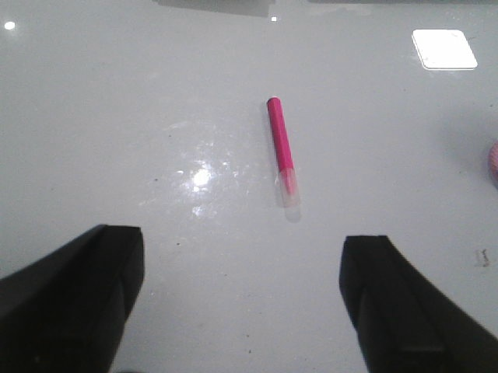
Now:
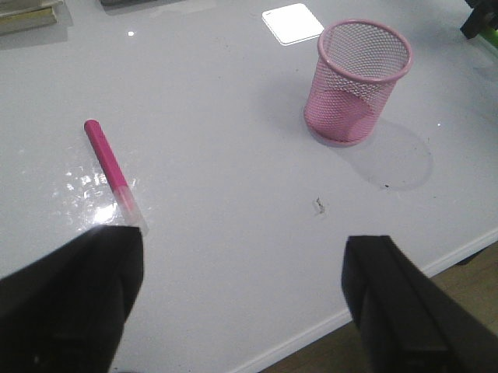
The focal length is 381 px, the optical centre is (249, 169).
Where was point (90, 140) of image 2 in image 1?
[270, 116]
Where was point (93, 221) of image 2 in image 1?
[255, 192]
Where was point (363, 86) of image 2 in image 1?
out of view
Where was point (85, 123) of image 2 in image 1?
[270, 99]
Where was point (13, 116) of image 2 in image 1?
[208, 75]
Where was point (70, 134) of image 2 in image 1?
[252, 105]
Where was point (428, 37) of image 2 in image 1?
out of view
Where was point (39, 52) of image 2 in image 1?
[240, 22]
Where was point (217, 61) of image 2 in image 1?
[405, 74]
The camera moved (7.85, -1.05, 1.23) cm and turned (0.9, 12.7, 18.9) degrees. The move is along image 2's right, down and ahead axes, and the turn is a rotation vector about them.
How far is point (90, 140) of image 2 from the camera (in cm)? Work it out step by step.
Same point in image 1: (270, 116)
Lens distortion: small
Corrected for the turn = (270, 116) rotated by (-0.9, -12.7, -18.9) degrees = (169, 131)
Shift in x = 169 − 90 = 79 px
Pixels from centre = 169 − 249 = -80 px
Depth = (focal length × move right − pixels from centre × move ahead) ÷ shift = (381 × 7.85 − (-80) × 1.23) ÷ 79 = (2990.85 − (-98.4)) ÷ 79 = 3089.25 ÷ 79 = 39.1 cm
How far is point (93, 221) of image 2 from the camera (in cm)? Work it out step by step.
Same point in image 1: (255, 192)
Lens distortion: small
Corrected for the turn = (255, 192) rotated by (-0.9, -12.7, -18.9) degrees = (179, 209)
Shift in x = 179 − 93 = 86 px
Pixels from centre = 179 − 249 = -70 px
Depth = (focal length × move right − pixels from centre × move ahead) ÷ shift = (381 × 7.85 − (-70) × 1.23) ÷ 86 = (2990.85 − (-86.1)) ÷ 86 = 3076.95 ÷ 86 = 35.8 cm
